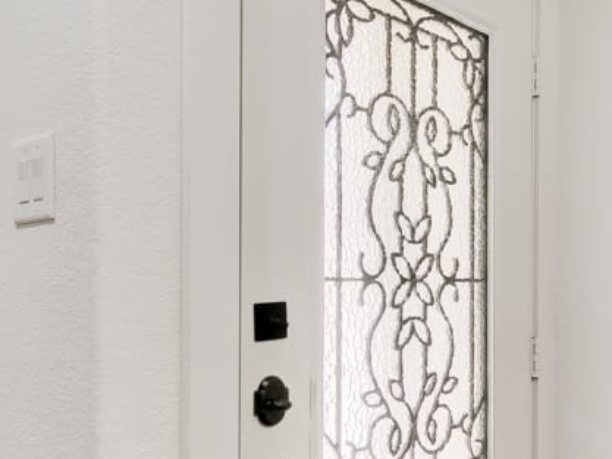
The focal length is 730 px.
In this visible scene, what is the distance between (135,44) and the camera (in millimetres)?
1159

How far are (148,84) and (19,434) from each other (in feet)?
1.92

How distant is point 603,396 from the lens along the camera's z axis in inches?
70.0

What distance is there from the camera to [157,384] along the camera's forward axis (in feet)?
3.76

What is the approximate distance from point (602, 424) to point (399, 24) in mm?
1122

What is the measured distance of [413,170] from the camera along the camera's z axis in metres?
1.58

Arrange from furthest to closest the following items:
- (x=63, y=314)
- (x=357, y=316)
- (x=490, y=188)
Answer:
(x=490, y=188)
(x=357, y=316)
(x=63, y=314)

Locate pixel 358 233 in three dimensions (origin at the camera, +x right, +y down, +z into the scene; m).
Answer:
(0.11, 0.01, 1.47)

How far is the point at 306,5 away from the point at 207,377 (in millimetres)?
683

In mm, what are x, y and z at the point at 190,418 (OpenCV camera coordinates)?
(-169, 290, 1162)

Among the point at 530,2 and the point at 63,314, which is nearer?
the point at 63,314

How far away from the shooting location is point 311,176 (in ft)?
4.51

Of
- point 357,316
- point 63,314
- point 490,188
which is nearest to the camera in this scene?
point 63,314

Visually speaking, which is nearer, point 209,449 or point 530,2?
point 209,449

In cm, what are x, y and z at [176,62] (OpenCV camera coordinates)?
(-18, -25, 120)

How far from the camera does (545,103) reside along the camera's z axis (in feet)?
6.16

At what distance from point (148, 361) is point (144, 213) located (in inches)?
8.6

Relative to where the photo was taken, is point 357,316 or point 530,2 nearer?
point 357,316

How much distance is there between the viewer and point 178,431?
3.83 ft

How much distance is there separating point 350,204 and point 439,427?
1.81ft

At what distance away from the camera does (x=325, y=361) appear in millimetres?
1384

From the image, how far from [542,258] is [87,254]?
118 centimetres

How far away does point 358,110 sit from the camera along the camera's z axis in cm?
149
